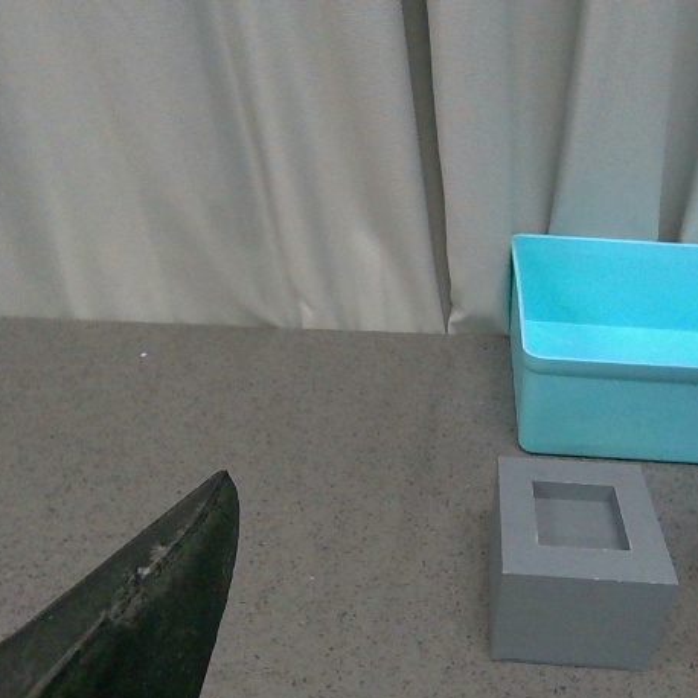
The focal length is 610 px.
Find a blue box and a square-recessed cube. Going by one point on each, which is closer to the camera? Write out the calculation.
Blue box: at (660, 351), depth ≈ 64.1 cm
Square-recessed cube: at (582, 575), depth ≈ 31.3 cm
Comparison: 31.3 < 64.1
Answer: square-recessed cube
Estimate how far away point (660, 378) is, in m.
0.443
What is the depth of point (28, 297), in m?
0.670
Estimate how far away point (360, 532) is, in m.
0.434
